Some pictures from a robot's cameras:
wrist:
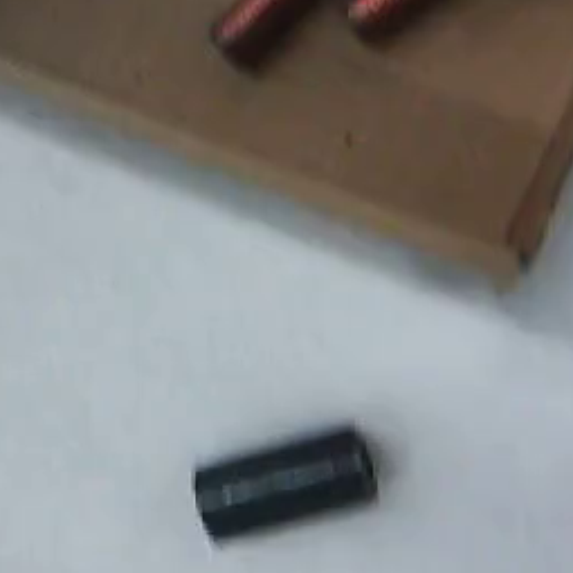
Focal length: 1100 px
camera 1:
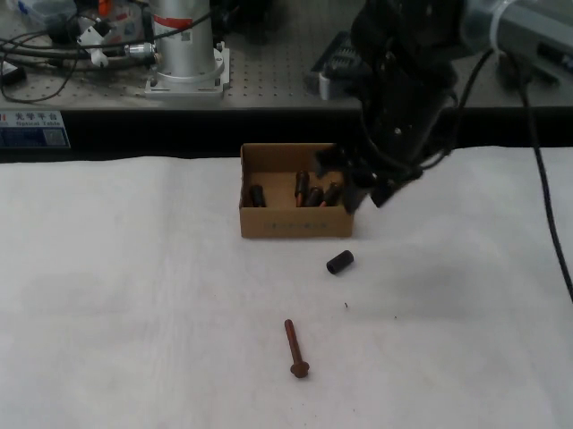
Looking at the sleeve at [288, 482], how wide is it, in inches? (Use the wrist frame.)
0.7 inches
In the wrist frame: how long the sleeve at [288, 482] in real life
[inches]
1.5 inches
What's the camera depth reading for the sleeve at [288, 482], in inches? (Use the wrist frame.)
8.8 inches
